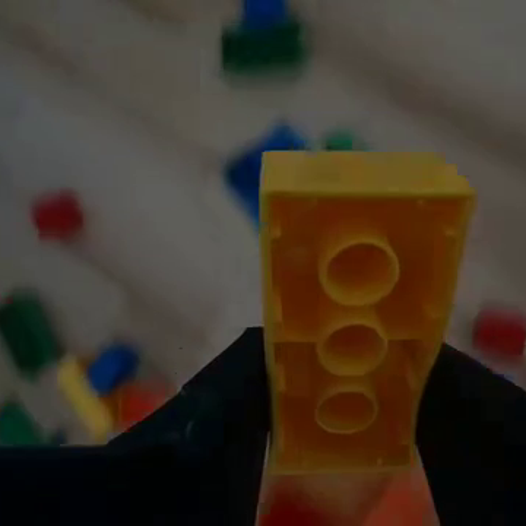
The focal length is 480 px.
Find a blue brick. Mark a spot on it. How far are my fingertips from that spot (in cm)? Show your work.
Where the fingertips would meet: at (344, 345), depth ≈ 10.9 cm
Blue brick: at (113, 367), depth ≈ 37.8 cm
Forward = object depth − fingertip depth = 37.8 − 10.9 = 26.9 cm
Right of the fingertips ≈ -15.8 cm
Down from the fingertips ≈ 6.3 cm
Total distance = √(forward² + right² + down²) = √(26.9² + (-15.8)² + 6.3²) = 31.8 cm
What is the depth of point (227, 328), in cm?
39.4
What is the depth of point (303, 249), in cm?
7.6
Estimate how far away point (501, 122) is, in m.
0.36
